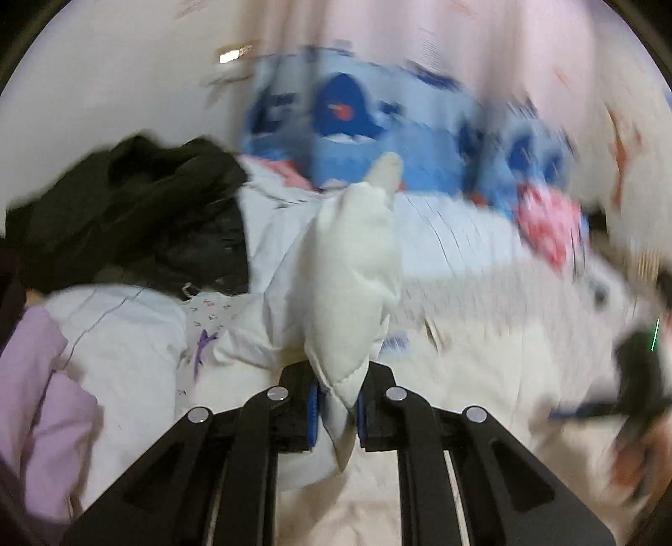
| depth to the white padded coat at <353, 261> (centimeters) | 10 |
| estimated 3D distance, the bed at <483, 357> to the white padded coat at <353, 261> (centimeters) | 31 |
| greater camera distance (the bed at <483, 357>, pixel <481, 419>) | bed at <483, 357> |
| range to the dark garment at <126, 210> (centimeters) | 29 |
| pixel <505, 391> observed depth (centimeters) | 26 |
